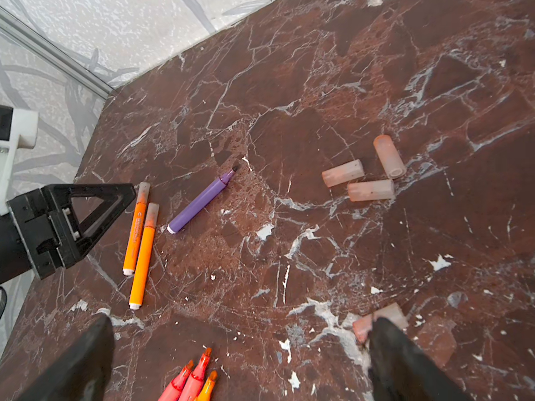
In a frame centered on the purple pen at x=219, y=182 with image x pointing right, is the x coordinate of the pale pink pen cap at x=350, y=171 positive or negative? Positive
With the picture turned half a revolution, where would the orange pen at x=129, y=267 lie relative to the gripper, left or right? Right
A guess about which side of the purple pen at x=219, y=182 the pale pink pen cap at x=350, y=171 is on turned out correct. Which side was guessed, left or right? Right
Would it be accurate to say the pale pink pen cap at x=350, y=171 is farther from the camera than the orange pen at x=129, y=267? No
